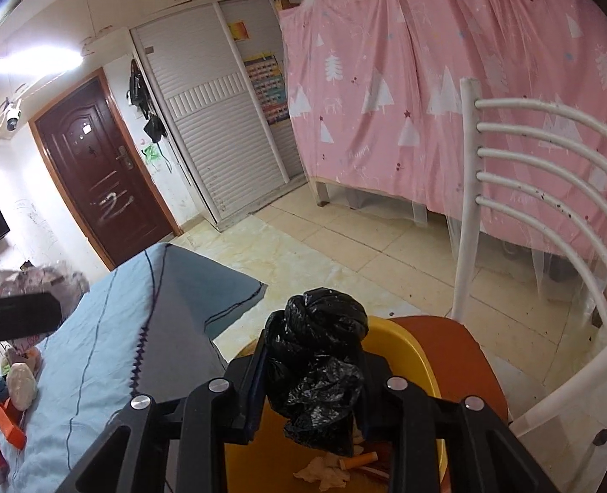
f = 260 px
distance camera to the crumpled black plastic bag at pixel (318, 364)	89 millimetres
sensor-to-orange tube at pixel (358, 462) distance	272 millimetres
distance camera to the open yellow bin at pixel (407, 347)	217 millimetres
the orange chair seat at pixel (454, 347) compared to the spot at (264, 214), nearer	The orange chair seat at pixel (454, 347)
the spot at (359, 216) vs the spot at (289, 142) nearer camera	The spot at (359, 216)
